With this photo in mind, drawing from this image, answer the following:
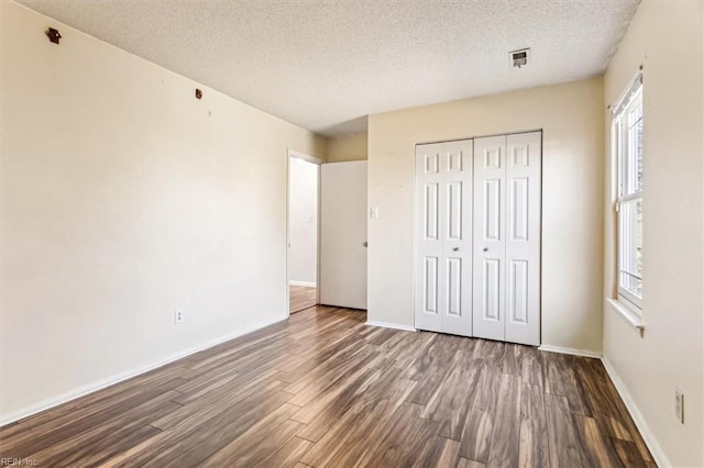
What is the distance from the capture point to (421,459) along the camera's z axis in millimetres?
1702

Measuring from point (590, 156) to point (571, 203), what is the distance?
1.41 feet

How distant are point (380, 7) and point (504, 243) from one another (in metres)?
2.38

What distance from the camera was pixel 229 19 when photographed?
218cm

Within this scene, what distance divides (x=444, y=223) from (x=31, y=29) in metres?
3.52

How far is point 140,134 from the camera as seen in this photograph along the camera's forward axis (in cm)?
271

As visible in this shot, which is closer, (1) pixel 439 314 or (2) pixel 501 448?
(2) pixel 501 448

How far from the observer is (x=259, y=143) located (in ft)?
12.8

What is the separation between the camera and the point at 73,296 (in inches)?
91.0

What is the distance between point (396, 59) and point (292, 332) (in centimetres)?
282

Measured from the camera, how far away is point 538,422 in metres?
2.03

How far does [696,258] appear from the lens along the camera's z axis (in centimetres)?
137

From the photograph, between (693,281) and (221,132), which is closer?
(693,281)

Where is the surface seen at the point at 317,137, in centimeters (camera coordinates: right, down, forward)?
(-50, -138, 499)

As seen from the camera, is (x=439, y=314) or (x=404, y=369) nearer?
(x=404, y=369)

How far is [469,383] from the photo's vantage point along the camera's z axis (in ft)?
8.29

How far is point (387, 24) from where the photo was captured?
2232 mm

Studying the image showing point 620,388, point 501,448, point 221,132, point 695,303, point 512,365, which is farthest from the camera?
point 221,132

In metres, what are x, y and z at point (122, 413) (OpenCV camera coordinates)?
(-1.40, 1.10, 2.13)

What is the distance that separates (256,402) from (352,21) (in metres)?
2.51

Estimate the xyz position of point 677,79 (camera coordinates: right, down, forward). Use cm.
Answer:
(145, -69, 156)

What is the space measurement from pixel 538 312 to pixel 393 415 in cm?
195

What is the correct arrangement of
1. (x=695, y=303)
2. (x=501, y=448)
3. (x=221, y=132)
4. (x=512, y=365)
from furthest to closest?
(x=221, y=132) → (x=512, y=365) → (x=501, y=448) → (x=695, y=303)
